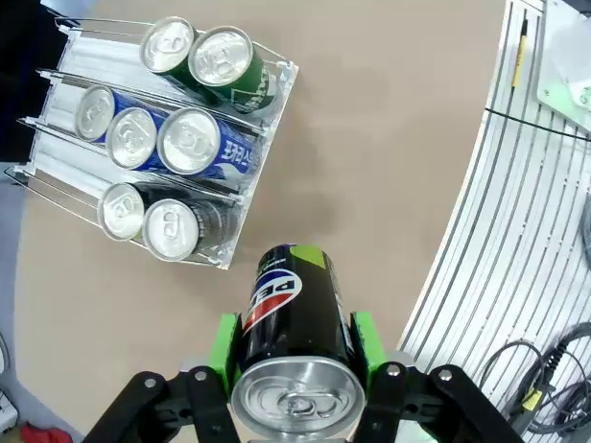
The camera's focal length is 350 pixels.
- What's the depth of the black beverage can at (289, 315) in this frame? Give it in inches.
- 5.0 in
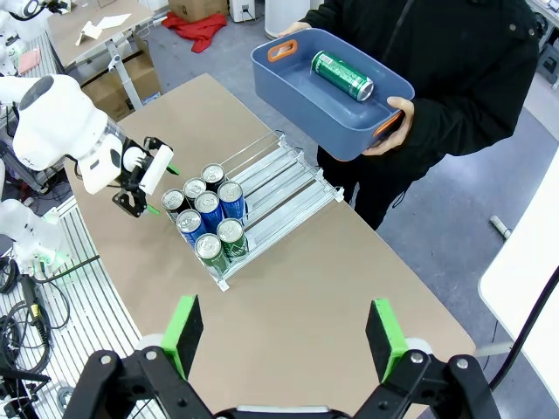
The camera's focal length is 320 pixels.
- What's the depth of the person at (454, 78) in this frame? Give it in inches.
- 21.2 in
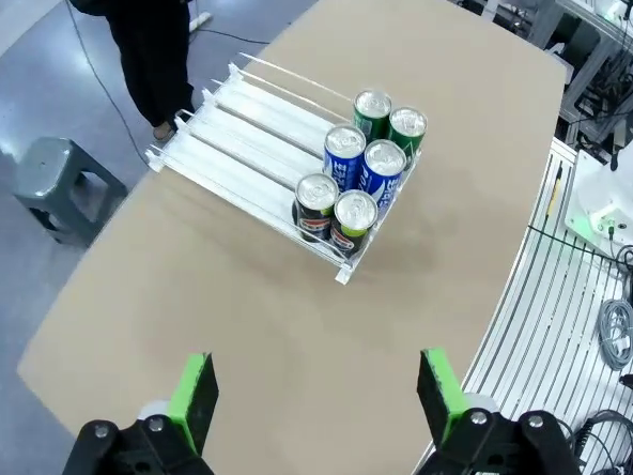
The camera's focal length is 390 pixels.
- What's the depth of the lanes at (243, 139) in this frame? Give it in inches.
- 24.7 in
